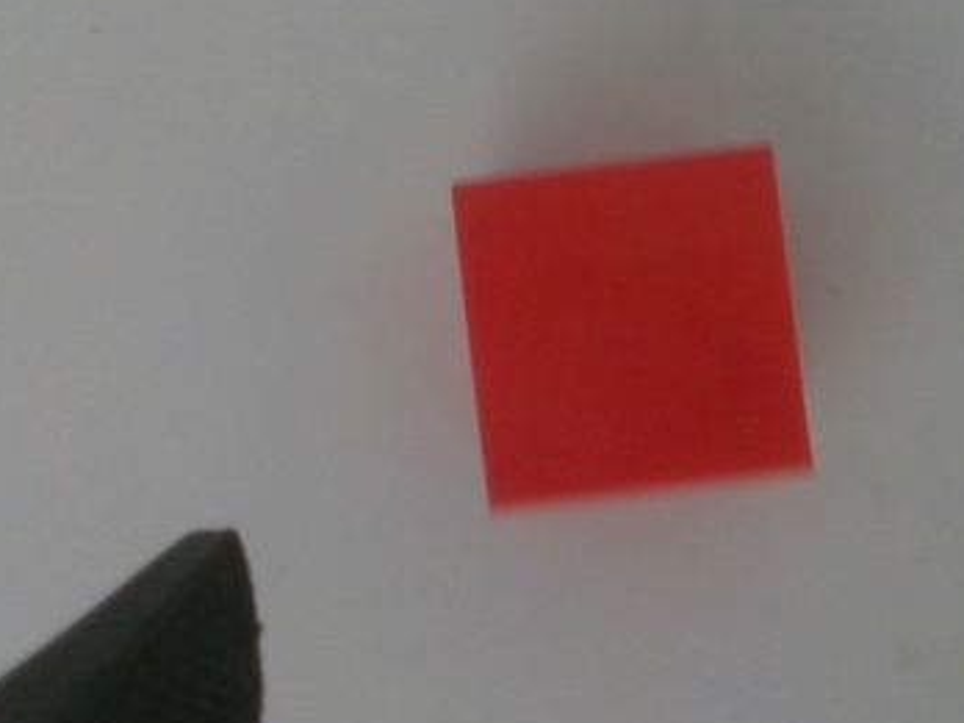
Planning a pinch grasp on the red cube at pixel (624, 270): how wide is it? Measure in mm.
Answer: 49 mm
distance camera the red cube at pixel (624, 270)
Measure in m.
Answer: 0.192 m
